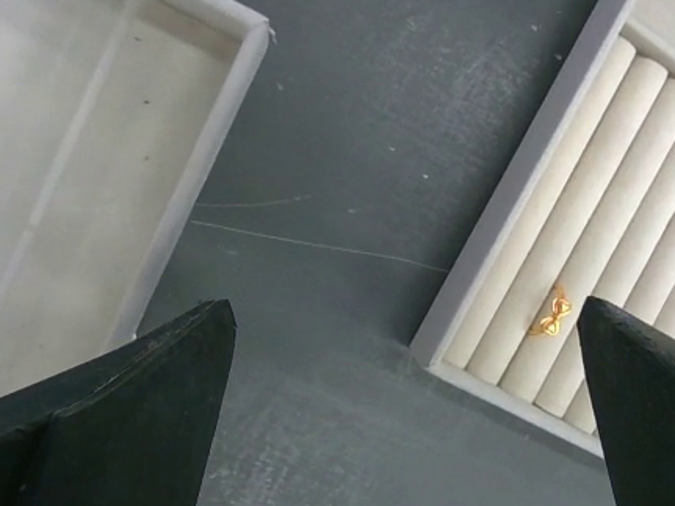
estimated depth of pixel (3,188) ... 7.1 in
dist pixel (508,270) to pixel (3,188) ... 6.5 in
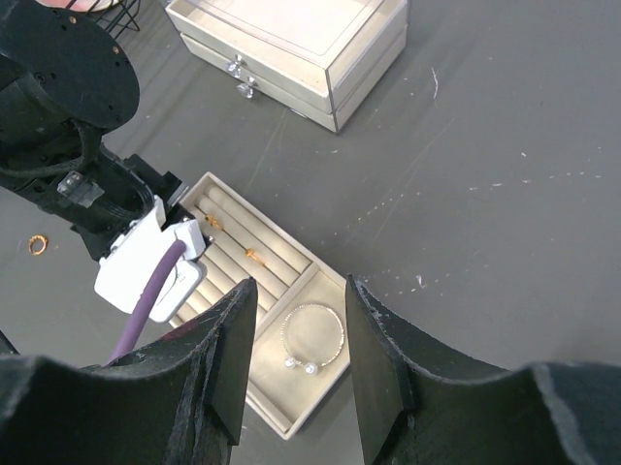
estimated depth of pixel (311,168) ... 15.9 in
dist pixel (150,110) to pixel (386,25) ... 11.5 in
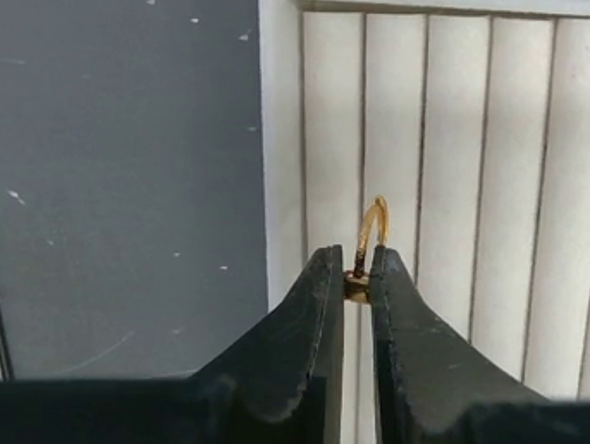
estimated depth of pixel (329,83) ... 6.7 in
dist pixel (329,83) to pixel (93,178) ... 3.6 in
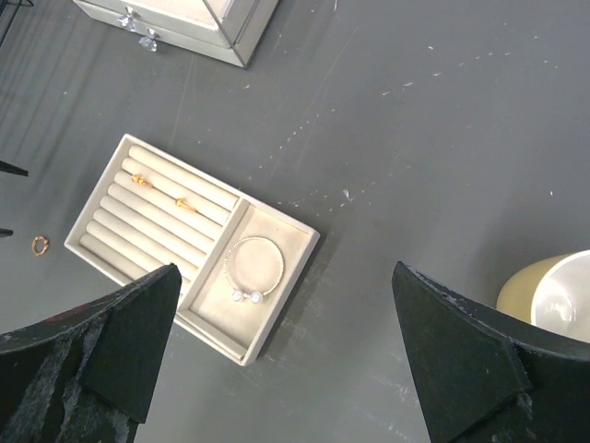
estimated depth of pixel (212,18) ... 12.5 in
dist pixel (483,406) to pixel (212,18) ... 13.6 in
